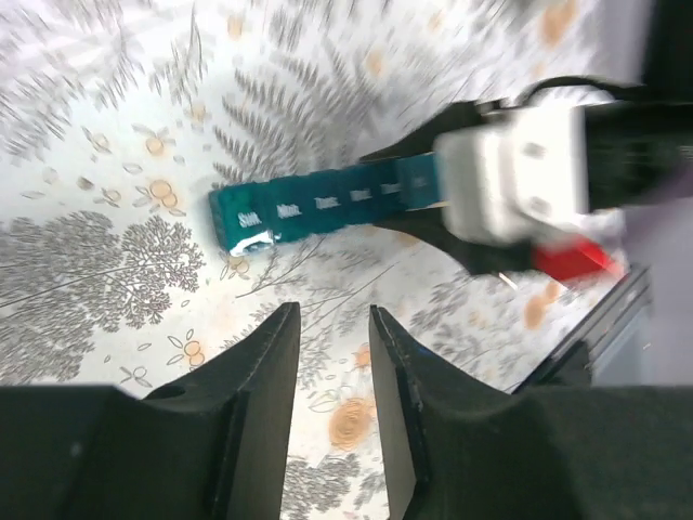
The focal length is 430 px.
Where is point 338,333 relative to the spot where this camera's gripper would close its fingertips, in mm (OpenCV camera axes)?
(2, 34, 170)

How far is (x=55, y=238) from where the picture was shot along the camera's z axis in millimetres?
213

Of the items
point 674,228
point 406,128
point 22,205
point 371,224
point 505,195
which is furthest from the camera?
point 674,228

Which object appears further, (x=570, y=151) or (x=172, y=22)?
(x=172, y=22)

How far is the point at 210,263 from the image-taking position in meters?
0.259

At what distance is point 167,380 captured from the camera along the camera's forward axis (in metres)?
0.251

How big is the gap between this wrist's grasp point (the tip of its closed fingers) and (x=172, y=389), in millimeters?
79

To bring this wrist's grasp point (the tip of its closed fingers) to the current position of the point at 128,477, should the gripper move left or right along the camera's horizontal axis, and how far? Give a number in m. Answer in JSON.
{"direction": "left", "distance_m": 0.018}

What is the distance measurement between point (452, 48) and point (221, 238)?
0.860 ft

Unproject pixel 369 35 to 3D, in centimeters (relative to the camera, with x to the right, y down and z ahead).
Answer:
(2.3, -16.8, 31.0)

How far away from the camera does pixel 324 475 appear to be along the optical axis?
12.79 inches

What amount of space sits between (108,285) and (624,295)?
657mm

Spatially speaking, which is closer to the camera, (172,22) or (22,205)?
(22,205)

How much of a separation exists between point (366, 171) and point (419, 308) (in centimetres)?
13.6

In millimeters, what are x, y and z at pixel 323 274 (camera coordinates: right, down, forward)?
(-11, 8, 307)

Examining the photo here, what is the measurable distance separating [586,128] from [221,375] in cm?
21.7

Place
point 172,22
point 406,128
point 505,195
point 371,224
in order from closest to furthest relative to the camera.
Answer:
point 505,195
point 172,22
point 371,224
point 406,128

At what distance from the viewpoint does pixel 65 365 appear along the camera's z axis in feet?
0.722

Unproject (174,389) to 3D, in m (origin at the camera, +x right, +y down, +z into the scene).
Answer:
(-0.029, 0.022, 0.075)

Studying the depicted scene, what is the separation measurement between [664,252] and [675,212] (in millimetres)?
66

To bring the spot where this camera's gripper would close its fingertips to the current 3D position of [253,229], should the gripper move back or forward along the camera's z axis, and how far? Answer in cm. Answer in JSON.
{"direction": "forward", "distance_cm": 10.0}

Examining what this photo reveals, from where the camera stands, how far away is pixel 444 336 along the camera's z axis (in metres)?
0.389

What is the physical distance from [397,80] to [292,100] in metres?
0.097

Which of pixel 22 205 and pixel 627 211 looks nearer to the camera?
pixel 22 205

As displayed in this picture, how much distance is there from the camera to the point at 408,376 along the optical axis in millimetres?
84

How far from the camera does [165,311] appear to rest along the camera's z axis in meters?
0.246

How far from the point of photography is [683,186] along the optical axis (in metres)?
0.207
